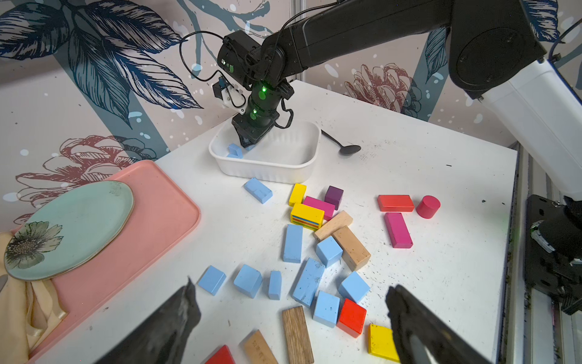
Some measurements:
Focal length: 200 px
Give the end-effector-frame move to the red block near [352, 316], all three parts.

8.2 cm to the right, 18.2 cm down, 9.8 cm forward

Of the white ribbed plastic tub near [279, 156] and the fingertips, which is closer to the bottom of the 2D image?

the fingertips

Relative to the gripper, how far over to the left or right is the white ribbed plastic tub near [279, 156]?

2.4 cm to the left

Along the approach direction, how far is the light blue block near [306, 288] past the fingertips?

13.8 cm

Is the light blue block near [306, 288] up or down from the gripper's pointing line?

down

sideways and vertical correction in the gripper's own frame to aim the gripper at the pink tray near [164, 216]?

25.1 cm to the left, 16.3 cm down

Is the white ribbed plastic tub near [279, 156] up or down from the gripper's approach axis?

down

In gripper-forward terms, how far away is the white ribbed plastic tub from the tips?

42.6 cm

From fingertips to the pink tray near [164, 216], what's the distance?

40.4 cm

